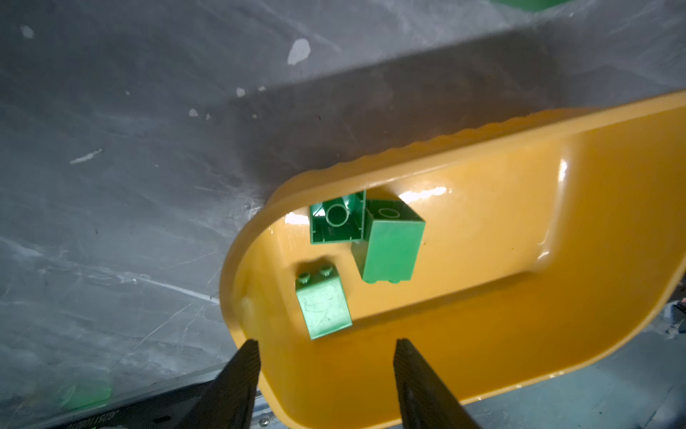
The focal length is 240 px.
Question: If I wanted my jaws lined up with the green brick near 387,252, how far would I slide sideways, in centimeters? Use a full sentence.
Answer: Measured sideways from the fingers, the position of the green brick near 387,252 is 3.4 centimeters to the right.

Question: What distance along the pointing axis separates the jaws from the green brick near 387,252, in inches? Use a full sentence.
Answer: The axial distance from the jaws to the green brick near 387,252 is 2.0 inches.

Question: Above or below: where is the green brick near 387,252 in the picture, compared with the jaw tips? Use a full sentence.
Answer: In the picture, the green brick near 387,252 is above the jaw tips.

